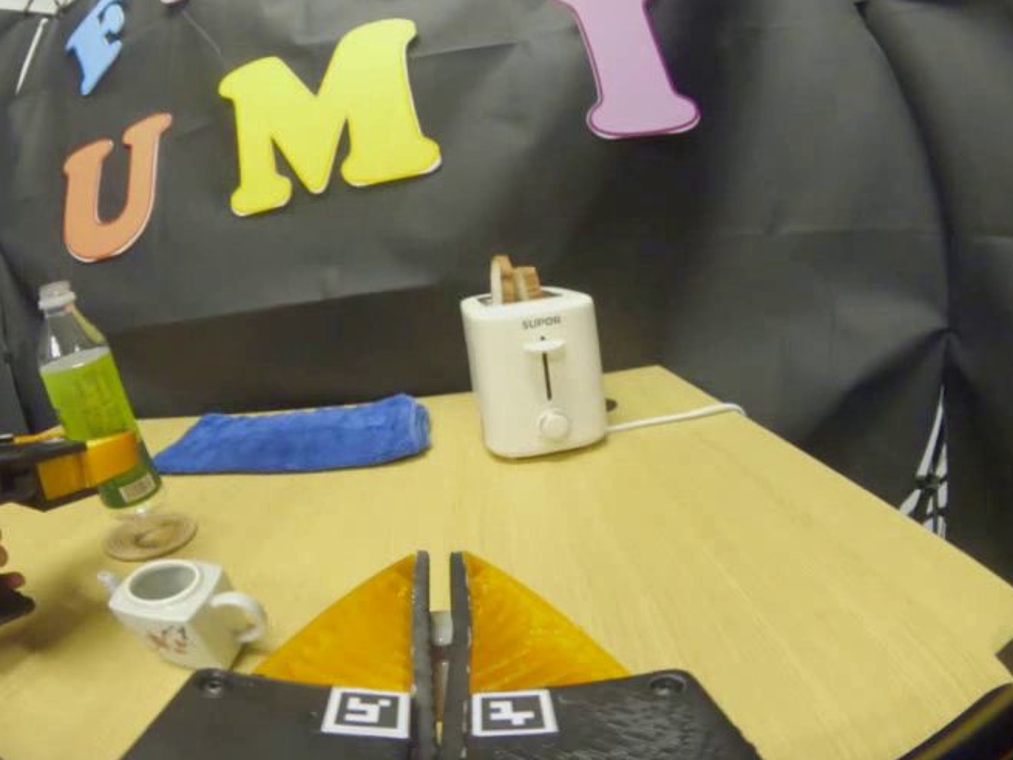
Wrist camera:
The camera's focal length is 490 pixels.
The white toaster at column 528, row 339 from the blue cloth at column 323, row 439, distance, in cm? 28.2 cm
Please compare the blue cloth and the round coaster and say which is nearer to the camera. The round coaster
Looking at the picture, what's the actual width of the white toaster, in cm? 12.5 cm
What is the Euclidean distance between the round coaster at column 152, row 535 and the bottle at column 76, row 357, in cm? 19.7 cm
